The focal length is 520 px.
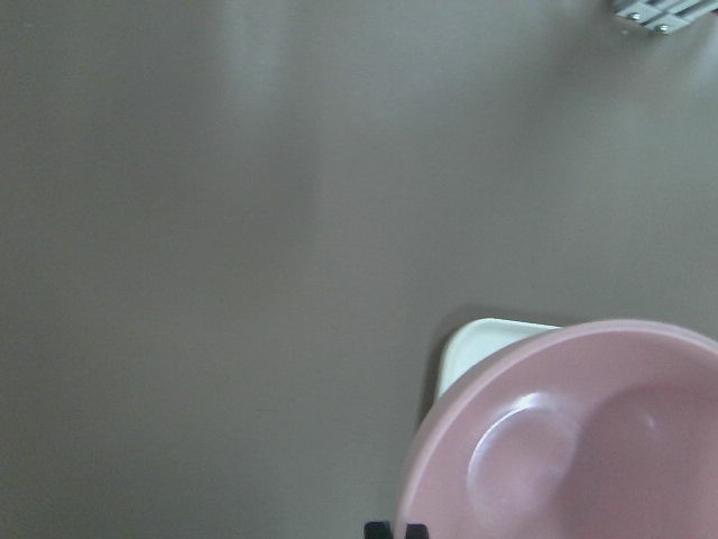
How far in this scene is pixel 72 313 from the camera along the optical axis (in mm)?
297

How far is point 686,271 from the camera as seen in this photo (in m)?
0.470

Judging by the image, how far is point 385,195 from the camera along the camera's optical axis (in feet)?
1.201

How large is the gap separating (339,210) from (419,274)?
0.074 meters

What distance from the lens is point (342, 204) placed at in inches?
13.96

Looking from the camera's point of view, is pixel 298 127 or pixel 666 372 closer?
pixel 666 372

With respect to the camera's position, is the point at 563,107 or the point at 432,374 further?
the point at 563,107

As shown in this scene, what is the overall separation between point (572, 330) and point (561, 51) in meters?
0.324

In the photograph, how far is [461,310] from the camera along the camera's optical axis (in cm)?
38.7

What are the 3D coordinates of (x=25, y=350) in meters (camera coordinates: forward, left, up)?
(0.289, 0.185, -0.043)

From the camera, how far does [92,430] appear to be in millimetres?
300

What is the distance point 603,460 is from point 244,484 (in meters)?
0.219

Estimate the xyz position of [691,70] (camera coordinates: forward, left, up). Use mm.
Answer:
(473, -303, 185)

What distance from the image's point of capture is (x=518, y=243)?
15.95 inches

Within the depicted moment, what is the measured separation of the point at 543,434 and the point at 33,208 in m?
0.286

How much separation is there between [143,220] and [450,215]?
20.9 cm

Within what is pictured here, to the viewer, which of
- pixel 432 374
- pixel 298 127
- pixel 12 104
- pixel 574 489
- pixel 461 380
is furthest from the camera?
pixel 432 374

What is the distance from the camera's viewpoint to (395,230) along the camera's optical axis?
368 mm

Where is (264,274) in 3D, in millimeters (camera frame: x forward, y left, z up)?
(336, 61, -1)

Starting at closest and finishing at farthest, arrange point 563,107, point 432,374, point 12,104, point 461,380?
point 461,380 < point 12,104 < point 432,374 < point 563,107

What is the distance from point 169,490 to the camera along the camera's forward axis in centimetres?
31.5

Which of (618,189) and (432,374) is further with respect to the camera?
(618,189)

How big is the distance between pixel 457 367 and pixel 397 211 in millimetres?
122
